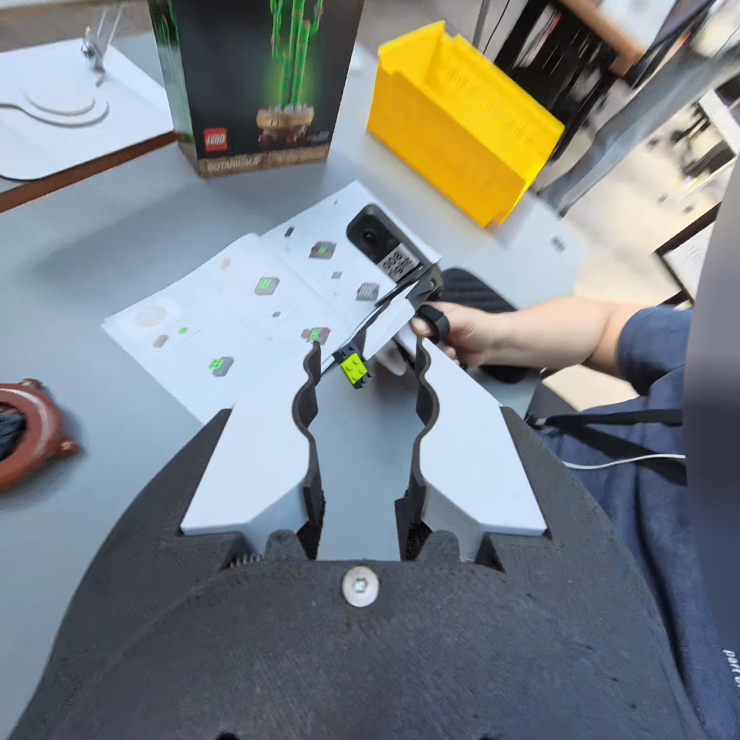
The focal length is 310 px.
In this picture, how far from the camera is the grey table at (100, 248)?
Looks like 31.6 cm.
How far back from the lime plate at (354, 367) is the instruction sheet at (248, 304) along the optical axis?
12.6 cm more distance.
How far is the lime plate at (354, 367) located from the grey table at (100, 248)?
roughly 30.7 cm
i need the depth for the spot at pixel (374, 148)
Estimated at 52.4 cm.
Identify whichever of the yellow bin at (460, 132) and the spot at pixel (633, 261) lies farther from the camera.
Farther: the spot at pixel (633, 261)
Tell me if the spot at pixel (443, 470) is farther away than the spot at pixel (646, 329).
Nope.
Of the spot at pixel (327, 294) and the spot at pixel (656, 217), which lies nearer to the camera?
I'd say the spot at pixel (327, 294).
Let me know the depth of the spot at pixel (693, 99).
Looks like 130.9 cm.
